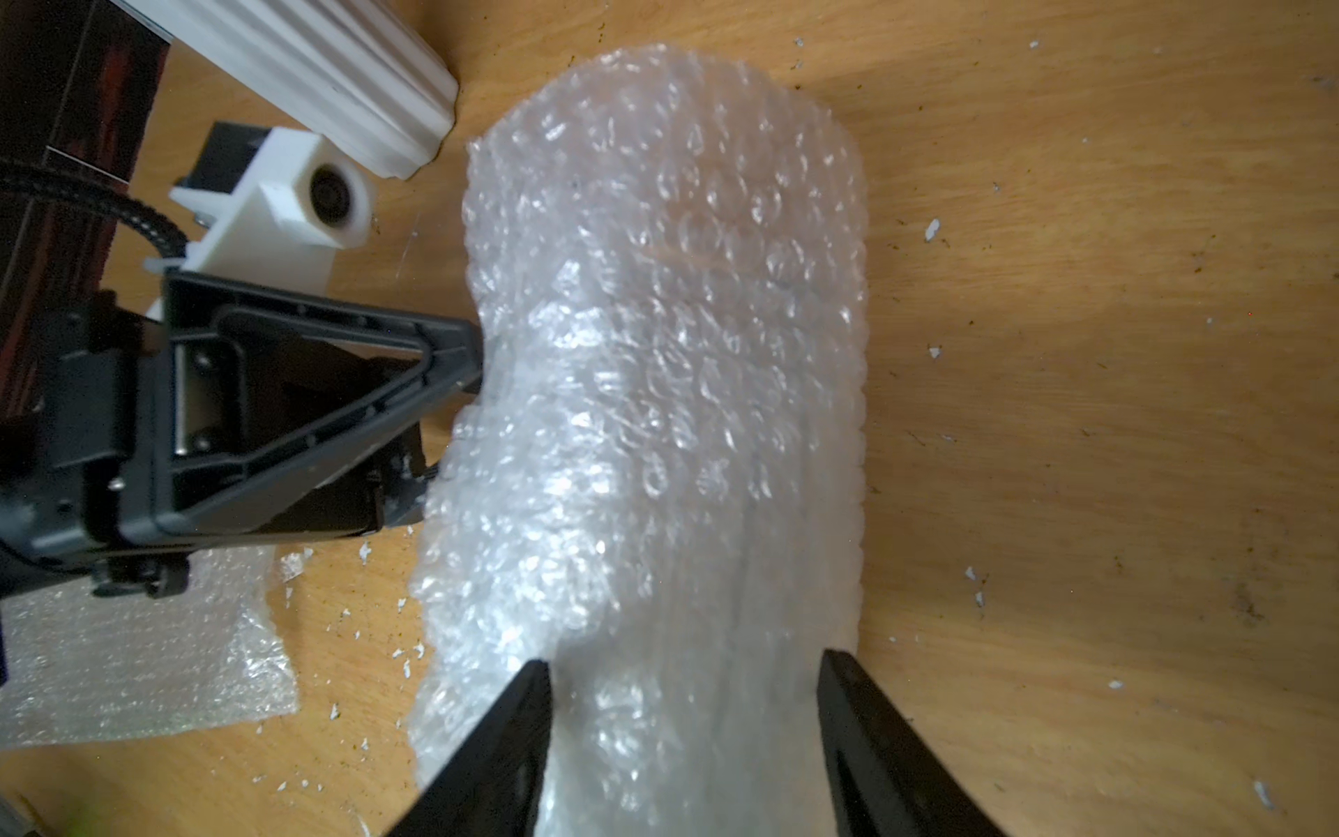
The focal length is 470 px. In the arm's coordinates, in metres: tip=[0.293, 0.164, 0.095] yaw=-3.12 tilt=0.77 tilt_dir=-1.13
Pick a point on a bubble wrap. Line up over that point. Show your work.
Bubble wrap: at (639, 545)
Spot straight below the gripper: (765, 613)
Error right in the image ≈ -0.007 m
Error up in the image ≈ 0.025 m
Image right, in the arm's axes = (cos(yaw), sin(yaw)) = (cos(-3.12), sin(-3.12)) = (-1.000, -0.022)
Image up, in the arm's axes = (-sin(yaw), cos(yaw)) = (0.022, -1.000)
Move = error right × image right + error up × image up = -0.007 × (-1.000, -0.022) + 0.025 × (0.022, -1.000) = (0.008, -0.025) m
New position = tip + move = (0.293, 0.164) + (0.008, -0.025) = (0.301, 0.139) m
Distance to move = √(0.008² + (-0.025)²) = 0.026 m
Lined up before the move (within 0.02 m)? 0.026 ≥ 0.02, so no
